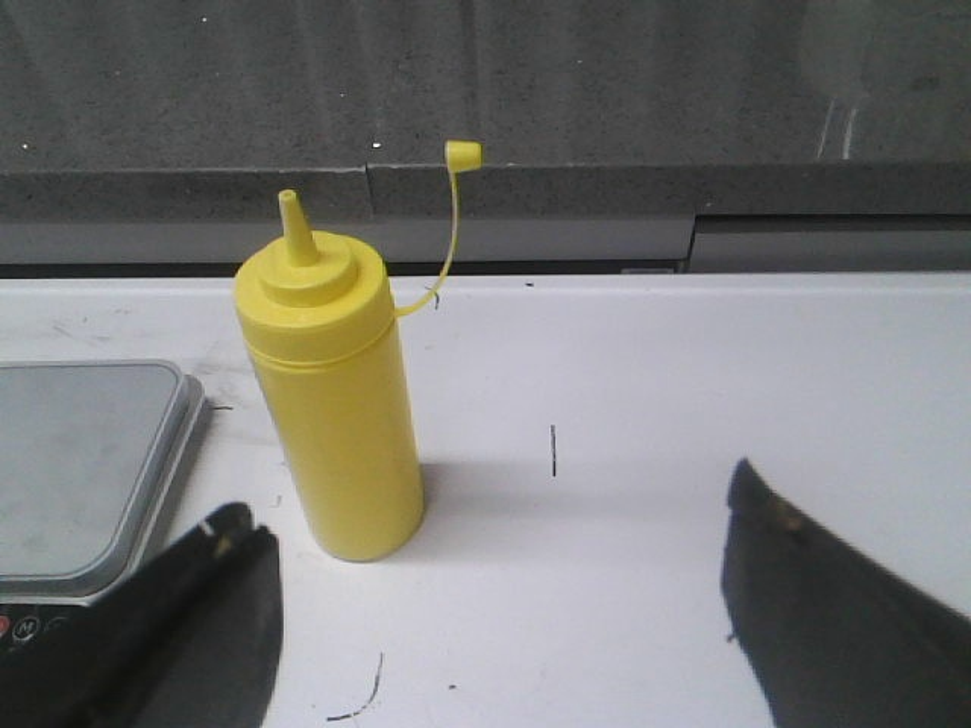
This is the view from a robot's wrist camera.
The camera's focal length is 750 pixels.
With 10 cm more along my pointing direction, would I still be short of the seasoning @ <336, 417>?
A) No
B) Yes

B) Yes

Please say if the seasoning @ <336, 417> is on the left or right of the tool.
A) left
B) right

A) left

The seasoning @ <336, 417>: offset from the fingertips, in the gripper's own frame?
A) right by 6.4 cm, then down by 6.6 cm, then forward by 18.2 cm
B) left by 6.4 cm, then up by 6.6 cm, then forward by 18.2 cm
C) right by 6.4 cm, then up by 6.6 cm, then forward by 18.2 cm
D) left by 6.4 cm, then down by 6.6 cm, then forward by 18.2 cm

D) left by 6.4 cm, then down by 6.6 cm, then forward by 18.2 cm

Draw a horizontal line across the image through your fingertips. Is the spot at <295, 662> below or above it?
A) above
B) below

B) below

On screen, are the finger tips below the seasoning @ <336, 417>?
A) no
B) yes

B) yes

